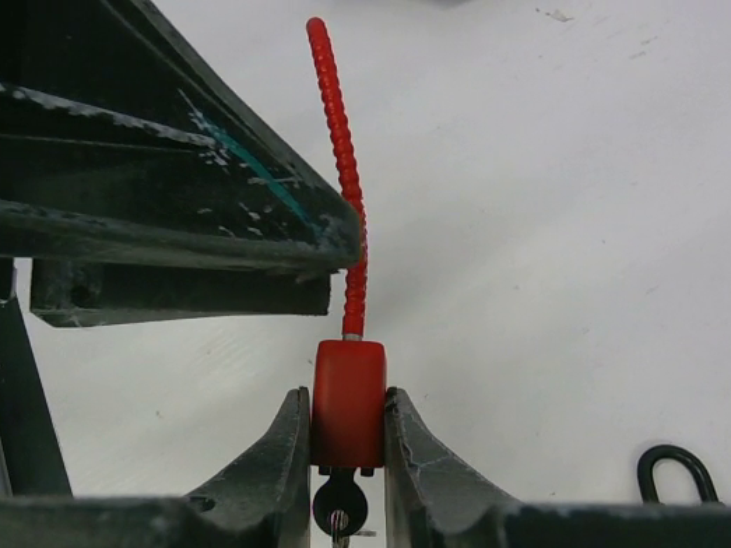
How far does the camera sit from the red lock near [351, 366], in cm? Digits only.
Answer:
13.1
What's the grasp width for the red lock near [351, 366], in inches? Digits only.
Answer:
0.6
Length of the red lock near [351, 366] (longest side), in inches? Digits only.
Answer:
1.2
